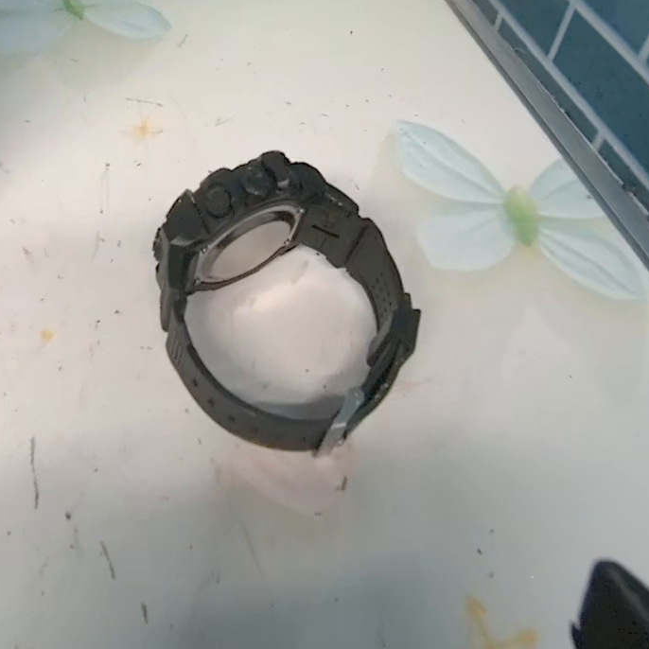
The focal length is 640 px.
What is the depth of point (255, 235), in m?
0.212
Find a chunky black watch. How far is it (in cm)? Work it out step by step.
Pixel: (272, 192)
Edges: (174, 201), (377, 404)
Size in the image = sqrt((377 - 174)**2 + (404 - 201)**2) = 287 px
Actual size ~ 8.1 cm
Depth = focal length * actual size / size in the image = 640 * 8.1 / 287 = 18.1 cm
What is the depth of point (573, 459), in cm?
19.9
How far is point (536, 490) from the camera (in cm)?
19.1
